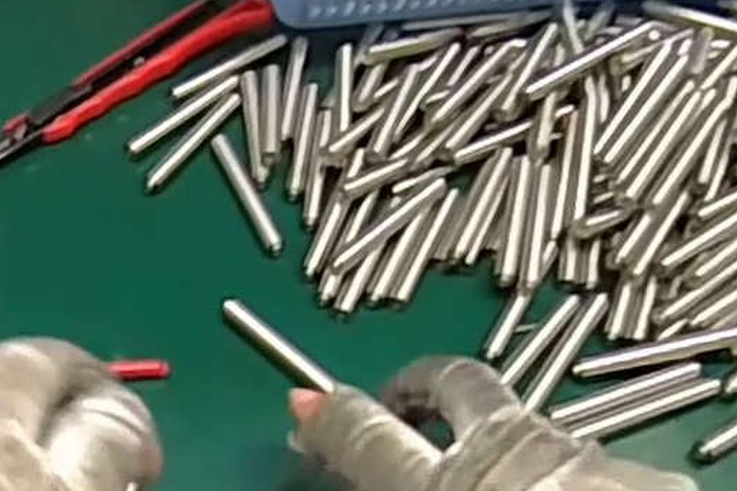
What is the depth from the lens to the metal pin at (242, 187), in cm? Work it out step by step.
Edges: (215, 135), (279, 254)
True span parallel to the image plane: about 5.1 cm
Span in pixels = sqrt((279 - 215)^2 + (254 - 135)^2) = 135 px
Focal length: about 1070 px
Depth = focal length * true span / span in pixels = 1070 * 5.1 / 135 = 40.4 cm
